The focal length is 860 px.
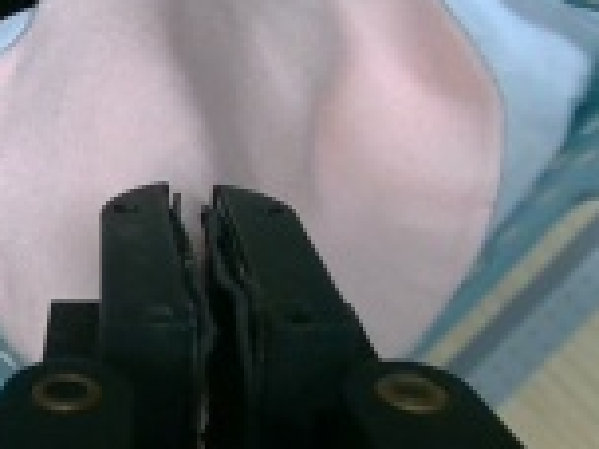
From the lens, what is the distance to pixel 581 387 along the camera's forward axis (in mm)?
303

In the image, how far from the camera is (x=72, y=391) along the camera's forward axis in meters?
0.07

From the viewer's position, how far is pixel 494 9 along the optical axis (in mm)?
279

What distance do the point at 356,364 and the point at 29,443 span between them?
30mm

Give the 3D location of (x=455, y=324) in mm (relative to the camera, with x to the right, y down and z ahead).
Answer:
(42, 28, 255)

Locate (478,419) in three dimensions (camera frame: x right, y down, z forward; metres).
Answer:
(0.013, 0.015, 0.072)

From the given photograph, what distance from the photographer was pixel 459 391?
0.08m

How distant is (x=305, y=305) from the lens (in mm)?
82

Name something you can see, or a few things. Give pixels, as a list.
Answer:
- pink sock (230, 104)

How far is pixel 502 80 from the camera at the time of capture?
0.28m

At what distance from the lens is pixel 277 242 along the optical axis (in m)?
0.10

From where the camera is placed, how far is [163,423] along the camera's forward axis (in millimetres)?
79

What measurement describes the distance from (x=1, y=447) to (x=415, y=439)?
31mm
